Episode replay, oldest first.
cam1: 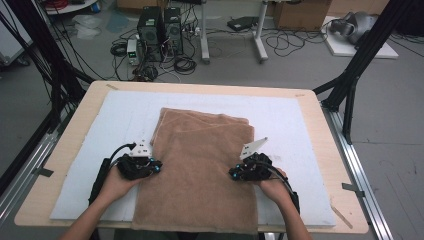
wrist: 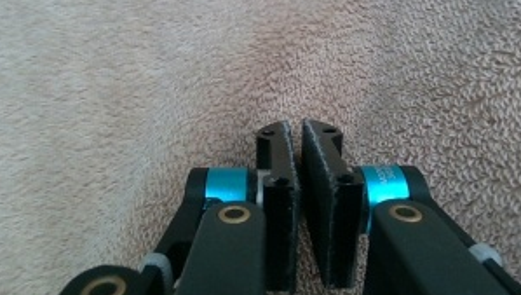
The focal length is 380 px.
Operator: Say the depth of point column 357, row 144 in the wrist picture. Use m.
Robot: It's 0.142 m away.
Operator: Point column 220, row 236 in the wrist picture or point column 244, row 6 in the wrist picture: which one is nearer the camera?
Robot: Point column 220, row 236 in the wrist picture is nearer.
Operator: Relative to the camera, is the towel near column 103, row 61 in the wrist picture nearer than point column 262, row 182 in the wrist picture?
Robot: No.
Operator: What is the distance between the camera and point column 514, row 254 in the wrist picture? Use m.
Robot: Roughly 0.119 m from the viewpoint.
